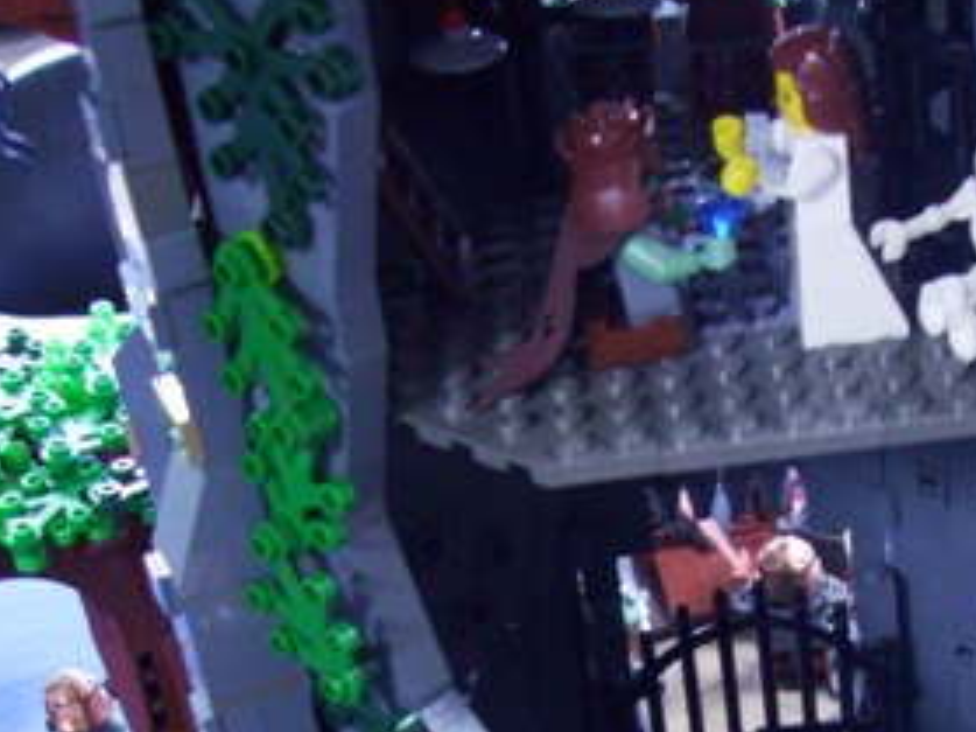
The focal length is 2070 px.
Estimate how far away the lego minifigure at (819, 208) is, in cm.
30.5
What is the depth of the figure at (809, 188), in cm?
30.5
